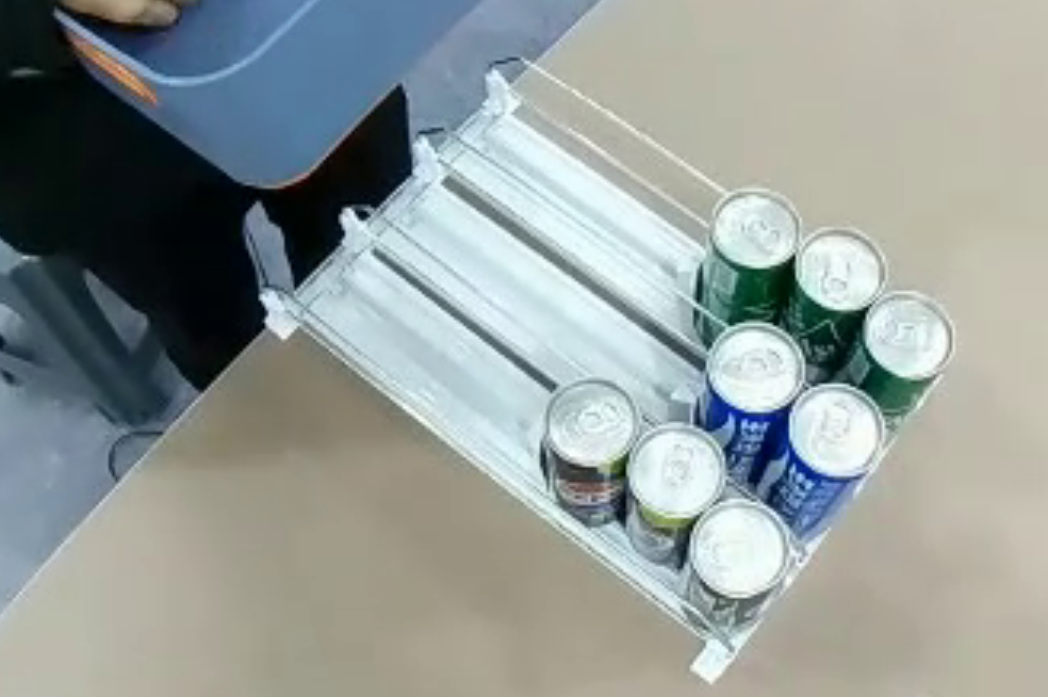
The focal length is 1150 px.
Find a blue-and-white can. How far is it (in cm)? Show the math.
Pixel: (829, 452)
Edge pixels: (786, 431), (858, 485)
Apparent size = √((858 − 786)² + (485 − 431)²) = 90 px
Actual size ≈ 4.7 cm
Distance = focal length × actual size / apparent size = 1150 × 4.7 / 90 = 60.1 cm
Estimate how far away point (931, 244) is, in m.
0.792
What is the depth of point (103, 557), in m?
0.701
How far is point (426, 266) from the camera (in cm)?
77.5
